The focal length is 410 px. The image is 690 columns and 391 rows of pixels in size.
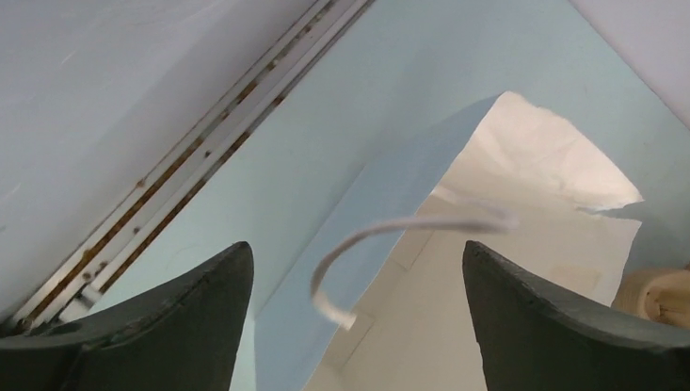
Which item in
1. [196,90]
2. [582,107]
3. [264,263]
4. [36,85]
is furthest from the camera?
[582,107]

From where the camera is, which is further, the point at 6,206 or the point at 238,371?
the point at 238,371

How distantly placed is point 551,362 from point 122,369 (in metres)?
0.080

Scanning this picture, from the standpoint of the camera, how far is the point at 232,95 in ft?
1.539

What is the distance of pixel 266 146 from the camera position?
1.466 ft

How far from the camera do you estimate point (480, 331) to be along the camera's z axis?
0.127 meters

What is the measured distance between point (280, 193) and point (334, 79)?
0.145m

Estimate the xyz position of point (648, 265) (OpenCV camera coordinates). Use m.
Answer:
(0.419, 0.096, 0.536)

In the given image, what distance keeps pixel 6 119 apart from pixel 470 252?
238mm

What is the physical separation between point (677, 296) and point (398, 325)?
0.346 m

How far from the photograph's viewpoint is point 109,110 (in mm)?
291

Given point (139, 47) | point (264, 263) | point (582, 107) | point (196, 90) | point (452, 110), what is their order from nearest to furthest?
point (139, 47) < point (196, 90) < point (264, 263) < point (452, 110) < point (582, 107)

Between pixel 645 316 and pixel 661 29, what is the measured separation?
13.79 inches

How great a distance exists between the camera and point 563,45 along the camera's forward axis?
0.536 meters

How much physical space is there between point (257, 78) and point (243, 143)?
8.4cm

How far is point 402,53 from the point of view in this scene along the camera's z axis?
487 mm

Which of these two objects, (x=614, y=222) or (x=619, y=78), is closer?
(x=614, y=222)

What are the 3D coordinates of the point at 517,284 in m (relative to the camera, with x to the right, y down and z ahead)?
(0.042, 0.022, 0.097)

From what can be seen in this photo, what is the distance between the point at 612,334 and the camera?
0.063m

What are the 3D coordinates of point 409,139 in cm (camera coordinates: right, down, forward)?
(7.6, -6.6, 48.0)

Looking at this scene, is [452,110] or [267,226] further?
[452,110]

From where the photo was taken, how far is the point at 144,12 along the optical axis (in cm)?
24.5

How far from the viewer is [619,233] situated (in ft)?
0.714
